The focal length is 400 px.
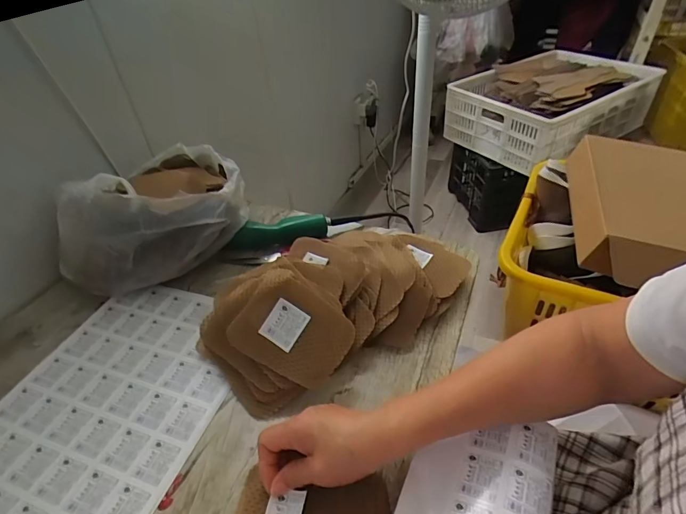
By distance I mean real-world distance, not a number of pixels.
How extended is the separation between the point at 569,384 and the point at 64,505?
0.480 meters

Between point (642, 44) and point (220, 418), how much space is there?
219.9 centimetres

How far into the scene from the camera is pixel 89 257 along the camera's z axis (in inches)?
21.20

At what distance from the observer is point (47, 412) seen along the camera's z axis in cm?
46.0

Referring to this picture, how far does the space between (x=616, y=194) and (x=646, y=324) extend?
2.618 feet

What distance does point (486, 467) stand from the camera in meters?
0.358

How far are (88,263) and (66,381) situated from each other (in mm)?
156

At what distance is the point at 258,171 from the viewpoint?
1789mm

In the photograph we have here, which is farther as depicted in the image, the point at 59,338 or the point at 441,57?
the point at 441,57

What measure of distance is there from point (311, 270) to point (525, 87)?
4.189 feet

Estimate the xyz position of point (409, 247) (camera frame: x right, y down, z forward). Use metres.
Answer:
(0.097, -0.014, 0.581)

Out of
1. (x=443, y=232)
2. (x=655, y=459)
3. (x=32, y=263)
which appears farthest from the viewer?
(x=443, y=232)

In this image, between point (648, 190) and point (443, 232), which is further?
point (443, 232)

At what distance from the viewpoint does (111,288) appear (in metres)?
0.582

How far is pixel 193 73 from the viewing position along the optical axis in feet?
4.377

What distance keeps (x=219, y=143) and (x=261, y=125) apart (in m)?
0.237

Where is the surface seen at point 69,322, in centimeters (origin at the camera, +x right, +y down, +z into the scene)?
(-39.2, 9.4, 56.9)

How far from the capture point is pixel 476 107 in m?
1.375

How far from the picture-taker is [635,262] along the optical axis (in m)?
0.686

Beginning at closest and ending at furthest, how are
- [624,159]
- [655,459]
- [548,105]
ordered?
[655,459] → [624,159] → [548,105]

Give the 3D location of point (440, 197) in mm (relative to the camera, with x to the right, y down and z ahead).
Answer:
(434, -268, 1773)

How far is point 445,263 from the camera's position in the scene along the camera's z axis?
22.07 inches

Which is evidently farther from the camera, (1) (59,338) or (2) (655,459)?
(1) (59,338)
